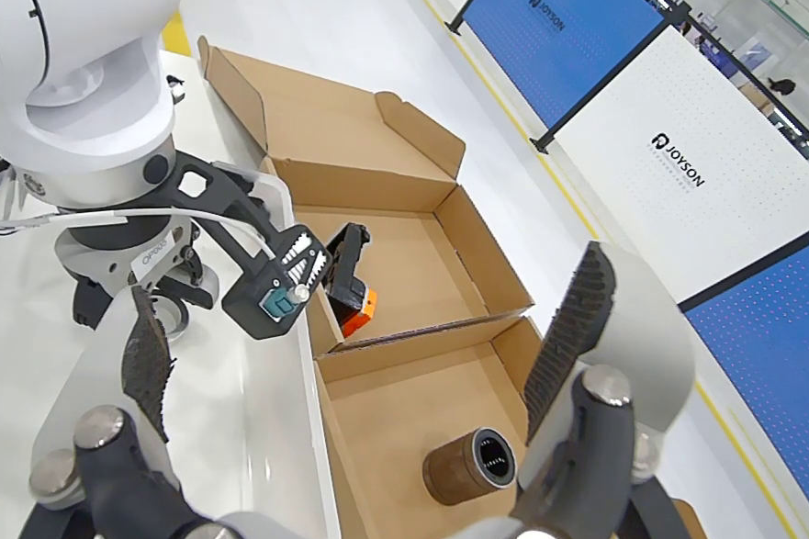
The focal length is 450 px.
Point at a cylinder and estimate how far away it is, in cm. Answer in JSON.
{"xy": [476, 465], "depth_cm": 36.0}
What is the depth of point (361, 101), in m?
0.749
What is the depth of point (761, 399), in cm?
224.5
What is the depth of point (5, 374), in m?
0.284
